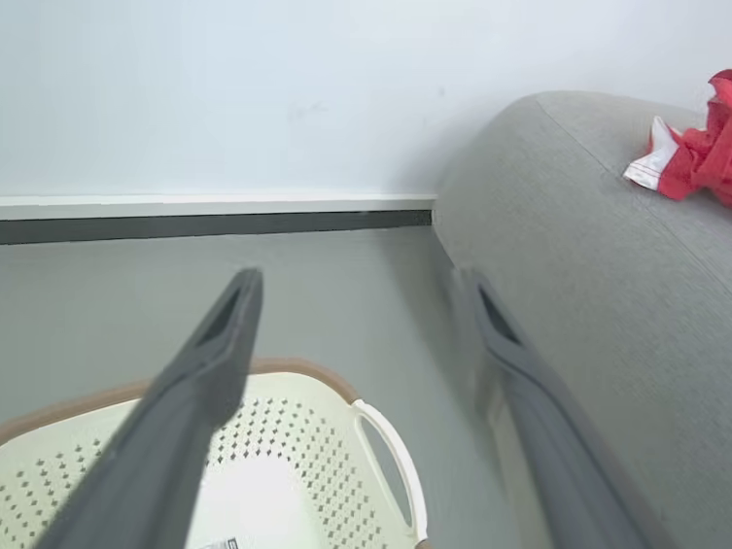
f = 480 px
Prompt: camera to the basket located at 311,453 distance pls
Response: Close to 45.5 centimeters.

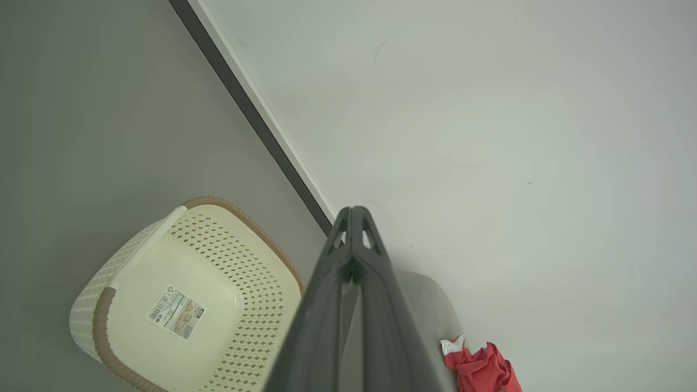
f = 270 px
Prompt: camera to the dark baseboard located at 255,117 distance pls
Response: Close to 63.3 centimeters.

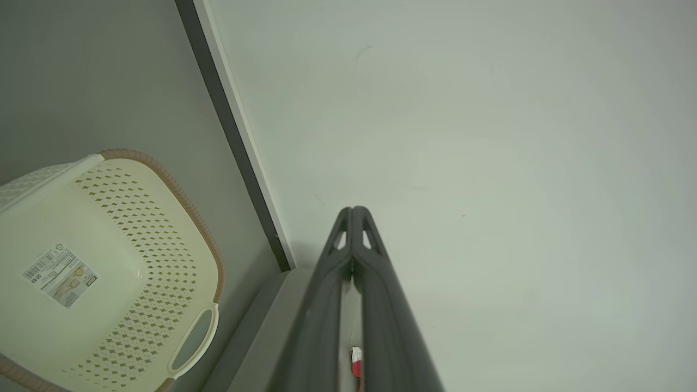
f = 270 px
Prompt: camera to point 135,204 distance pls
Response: Close to 38.7 centimeters.

